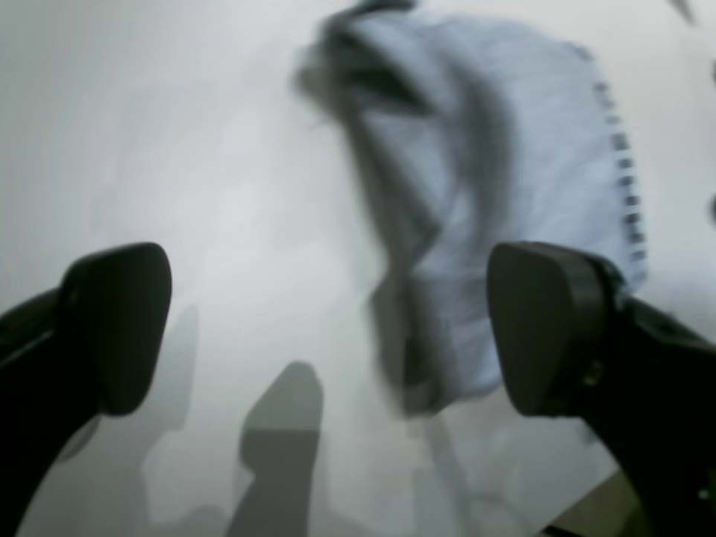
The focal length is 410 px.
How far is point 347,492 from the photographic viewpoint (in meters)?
0.178

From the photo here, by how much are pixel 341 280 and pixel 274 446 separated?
0.079 metres

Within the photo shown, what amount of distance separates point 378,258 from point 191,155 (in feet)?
0.325

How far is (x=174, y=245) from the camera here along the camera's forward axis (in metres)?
0.159

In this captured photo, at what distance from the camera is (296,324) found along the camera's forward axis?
179 mm

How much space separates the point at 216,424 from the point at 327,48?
190 millimetres

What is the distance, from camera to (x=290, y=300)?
0.591 ft

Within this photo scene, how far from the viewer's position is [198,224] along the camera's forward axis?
166 mm

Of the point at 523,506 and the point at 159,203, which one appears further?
the point at 523,506

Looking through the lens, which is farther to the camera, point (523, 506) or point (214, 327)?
point (523, 506)

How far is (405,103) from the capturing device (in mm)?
213

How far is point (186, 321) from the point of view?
157 mm

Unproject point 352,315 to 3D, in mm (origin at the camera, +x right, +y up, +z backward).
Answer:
(-3, -22, -194)

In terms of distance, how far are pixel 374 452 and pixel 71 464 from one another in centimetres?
12.1

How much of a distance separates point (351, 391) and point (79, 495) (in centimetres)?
10.9

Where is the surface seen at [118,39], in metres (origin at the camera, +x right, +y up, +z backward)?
(-0.099, 0.095, -0.162)

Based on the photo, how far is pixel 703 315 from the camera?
393mm

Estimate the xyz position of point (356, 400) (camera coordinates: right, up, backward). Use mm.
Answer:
(-1, -61, -187)

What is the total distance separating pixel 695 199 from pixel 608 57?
17.6 centimetres

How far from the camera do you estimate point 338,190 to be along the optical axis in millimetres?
202
